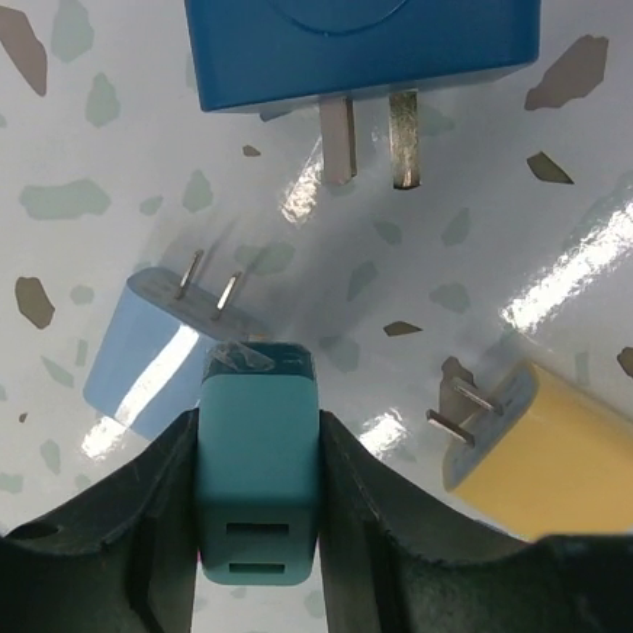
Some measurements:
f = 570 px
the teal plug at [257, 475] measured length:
5.8 cm
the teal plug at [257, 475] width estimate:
2.6 cm
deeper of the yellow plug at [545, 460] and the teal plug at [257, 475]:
the yellow plug
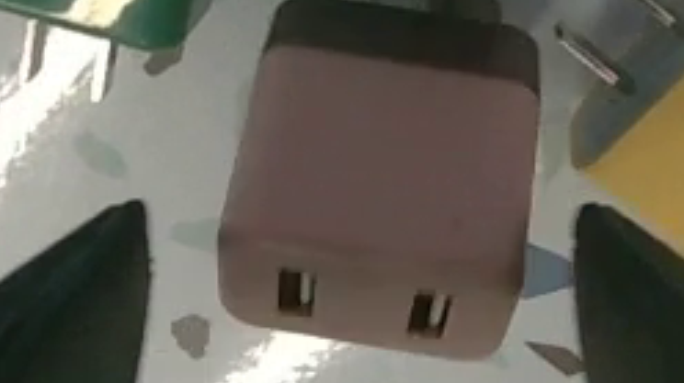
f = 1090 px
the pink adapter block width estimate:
3.9 cm
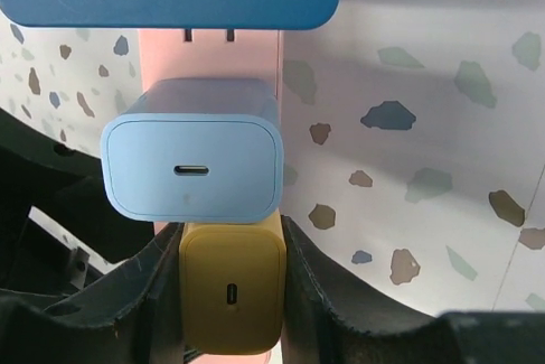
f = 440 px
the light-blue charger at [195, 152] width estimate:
4.2 cm
